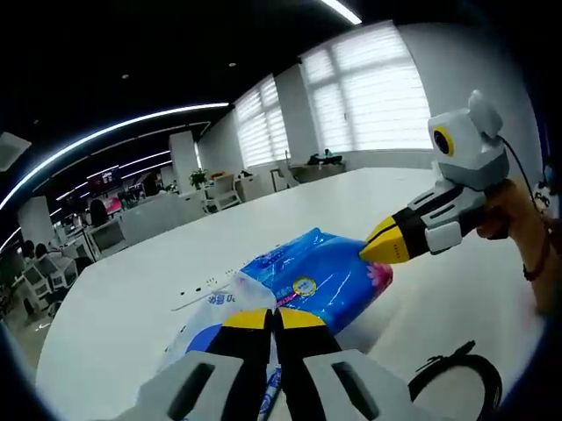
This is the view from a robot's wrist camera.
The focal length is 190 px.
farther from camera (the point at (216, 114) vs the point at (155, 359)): The point at (216, 114).
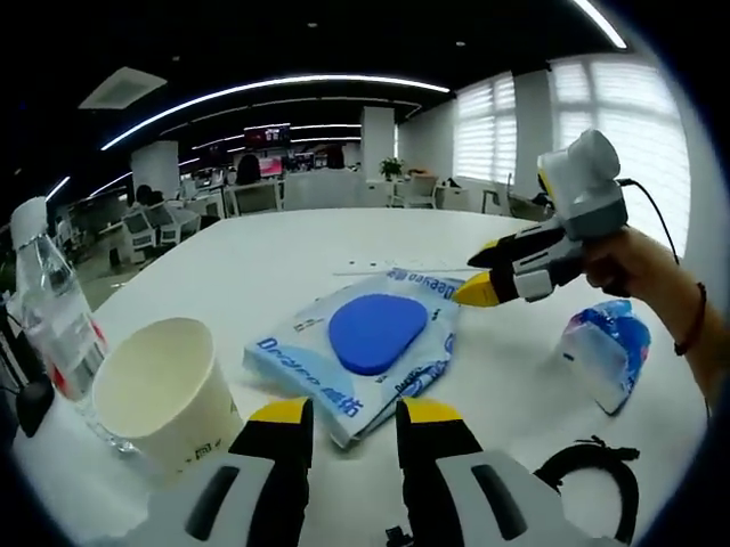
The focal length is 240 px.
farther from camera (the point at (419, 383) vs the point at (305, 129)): The point at (305, 129).
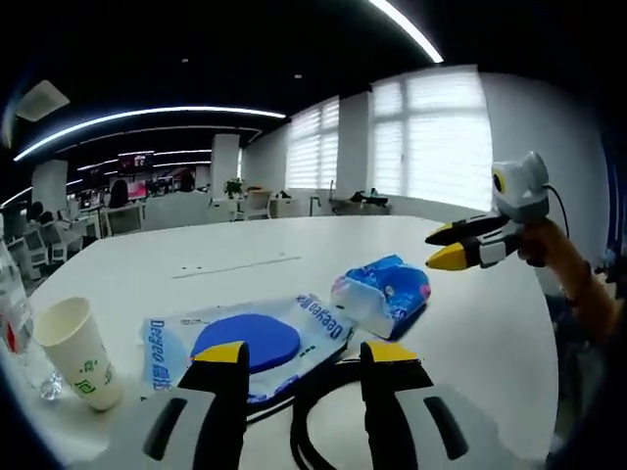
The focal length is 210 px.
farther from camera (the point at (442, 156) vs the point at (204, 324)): The point at (442, 156).
